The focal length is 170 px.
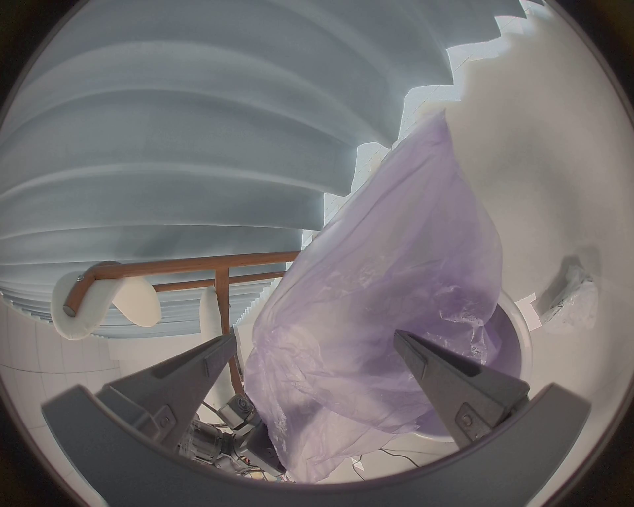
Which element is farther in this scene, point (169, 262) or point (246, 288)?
point (246, 288)

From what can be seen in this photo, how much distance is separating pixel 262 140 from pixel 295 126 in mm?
87

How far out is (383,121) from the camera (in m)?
0.300

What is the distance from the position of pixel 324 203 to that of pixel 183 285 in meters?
0.594

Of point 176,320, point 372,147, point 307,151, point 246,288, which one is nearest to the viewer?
point 307,151

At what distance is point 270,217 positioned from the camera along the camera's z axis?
50.6 cm

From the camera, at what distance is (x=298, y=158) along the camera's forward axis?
366 millimetres

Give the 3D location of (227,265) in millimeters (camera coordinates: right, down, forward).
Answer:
(-189, 23, 341)

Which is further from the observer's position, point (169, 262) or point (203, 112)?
point (169, 262)

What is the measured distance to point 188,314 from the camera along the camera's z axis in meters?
1.272

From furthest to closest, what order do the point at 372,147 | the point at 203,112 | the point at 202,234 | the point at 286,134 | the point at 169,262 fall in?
the point at 202,234, the point at 372,147, the point at 286,134, the point at 169,262, the point at 203,112

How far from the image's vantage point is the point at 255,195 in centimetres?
46.3

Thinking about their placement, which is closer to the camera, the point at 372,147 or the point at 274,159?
the point at 274,159

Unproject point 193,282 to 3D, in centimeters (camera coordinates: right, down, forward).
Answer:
(-44.4, 10.1, 53.9)

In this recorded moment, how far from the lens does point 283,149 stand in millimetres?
340

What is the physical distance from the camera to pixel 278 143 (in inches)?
12.95

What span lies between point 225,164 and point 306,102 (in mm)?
194

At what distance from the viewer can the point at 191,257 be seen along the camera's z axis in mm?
533

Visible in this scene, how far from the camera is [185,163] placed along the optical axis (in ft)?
0.803

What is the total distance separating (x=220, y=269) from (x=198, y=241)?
29.3 cm

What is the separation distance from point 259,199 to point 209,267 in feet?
0.810

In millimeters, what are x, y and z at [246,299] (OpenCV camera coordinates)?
(-559, 361, 1294)

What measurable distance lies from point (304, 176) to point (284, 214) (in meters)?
0.167
